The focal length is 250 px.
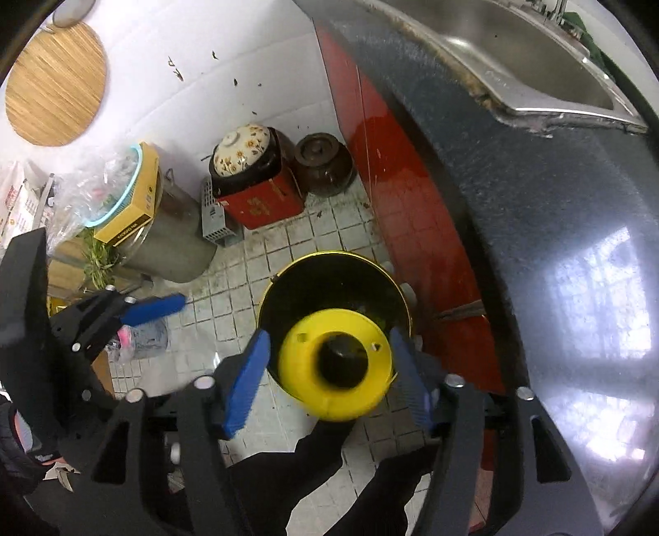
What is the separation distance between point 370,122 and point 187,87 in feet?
2.075

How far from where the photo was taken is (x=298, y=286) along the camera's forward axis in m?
0.473

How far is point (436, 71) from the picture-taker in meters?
0.138

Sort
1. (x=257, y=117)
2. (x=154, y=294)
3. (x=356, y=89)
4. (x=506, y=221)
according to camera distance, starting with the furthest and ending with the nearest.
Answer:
(x=154, y=294)
(x=257, y=117)
(x=356, y=89)
(x=506, y=221)

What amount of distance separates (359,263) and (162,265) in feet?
2.663

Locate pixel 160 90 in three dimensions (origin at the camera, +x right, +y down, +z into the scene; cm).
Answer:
(-53.8, -56.8, 50.6)

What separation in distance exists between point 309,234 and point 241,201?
29.3cm

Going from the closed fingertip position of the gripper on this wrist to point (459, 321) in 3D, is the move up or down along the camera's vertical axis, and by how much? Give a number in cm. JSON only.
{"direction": "down", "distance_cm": 2.4}

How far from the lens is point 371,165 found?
554mm

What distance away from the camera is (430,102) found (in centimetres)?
13.1

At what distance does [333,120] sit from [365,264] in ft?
2.478

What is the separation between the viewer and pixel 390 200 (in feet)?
1.545

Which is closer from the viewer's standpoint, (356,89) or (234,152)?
(356,89)

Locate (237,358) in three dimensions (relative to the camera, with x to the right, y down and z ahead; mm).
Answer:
(-37, 35, 90)

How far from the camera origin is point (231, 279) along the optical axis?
3.229 feet

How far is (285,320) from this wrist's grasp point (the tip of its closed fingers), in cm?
36.9

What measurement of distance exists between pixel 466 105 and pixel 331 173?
2.471ft

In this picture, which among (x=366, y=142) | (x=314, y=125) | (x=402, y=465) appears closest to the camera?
(x=366, y=142)

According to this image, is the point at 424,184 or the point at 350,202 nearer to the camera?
the point at 424,184

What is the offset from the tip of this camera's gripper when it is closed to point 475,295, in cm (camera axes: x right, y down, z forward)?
(13.2, -1.4, 7.5)

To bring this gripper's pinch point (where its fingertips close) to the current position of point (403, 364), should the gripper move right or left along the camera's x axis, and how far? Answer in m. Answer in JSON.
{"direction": "right", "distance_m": 0.027}

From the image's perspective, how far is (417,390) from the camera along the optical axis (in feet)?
0.244

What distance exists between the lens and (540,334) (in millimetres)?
89

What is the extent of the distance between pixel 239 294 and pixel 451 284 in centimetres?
86.1

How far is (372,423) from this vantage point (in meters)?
0.757

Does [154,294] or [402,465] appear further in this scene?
[154,294]

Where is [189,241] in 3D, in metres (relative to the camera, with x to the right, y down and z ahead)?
(-0.545, -0.113, 0.862)
